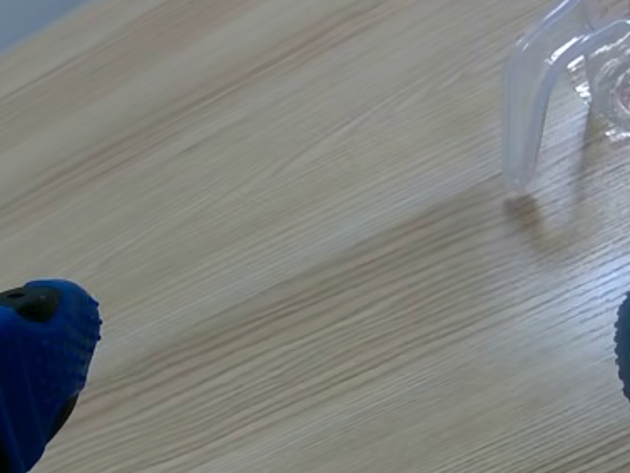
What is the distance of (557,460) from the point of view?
266mm

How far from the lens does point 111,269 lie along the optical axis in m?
0.417

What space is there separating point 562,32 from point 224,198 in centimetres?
21.7

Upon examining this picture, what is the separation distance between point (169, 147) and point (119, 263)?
9.3 centimetres

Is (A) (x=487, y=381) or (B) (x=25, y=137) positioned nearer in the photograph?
(A) (x=487, y=381)

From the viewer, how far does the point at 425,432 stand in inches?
11.47

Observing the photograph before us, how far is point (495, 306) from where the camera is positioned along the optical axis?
1.024 feet

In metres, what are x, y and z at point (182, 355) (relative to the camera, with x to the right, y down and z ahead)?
(-0.074, 0.067, 0.362)

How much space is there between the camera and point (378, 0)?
18.31 inches

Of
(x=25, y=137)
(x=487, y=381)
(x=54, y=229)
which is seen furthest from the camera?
(x=25, y=137)

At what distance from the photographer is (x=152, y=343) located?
1.224 feet

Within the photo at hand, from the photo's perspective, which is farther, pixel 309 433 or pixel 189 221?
pixel 189 221

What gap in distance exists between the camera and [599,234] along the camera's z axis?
314 millimetres

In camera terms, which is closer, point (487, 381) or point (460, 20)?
point (487, 381)

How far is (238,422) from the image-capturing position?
1.074 ft

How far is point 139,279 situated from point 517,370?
0.231 m

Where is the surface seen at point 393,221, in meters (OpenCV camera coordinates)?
(0.043, -0.008, 0.360)

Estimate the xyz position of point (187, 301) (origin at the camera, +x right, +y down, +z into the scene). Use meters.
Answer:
(-0.074, 0.039, 0.381)

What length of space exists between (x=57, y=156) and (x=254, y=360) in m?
0.263

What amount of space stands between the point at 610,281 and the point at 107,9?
48.7 cm

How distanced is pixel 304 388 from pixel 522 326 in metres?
0.109

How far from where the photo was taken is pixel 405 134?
391 millimetres

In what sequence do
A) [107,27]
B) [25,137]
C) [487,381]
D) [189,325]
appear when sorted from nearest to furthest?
[487,381], [189,325], [25,137], [107,27]
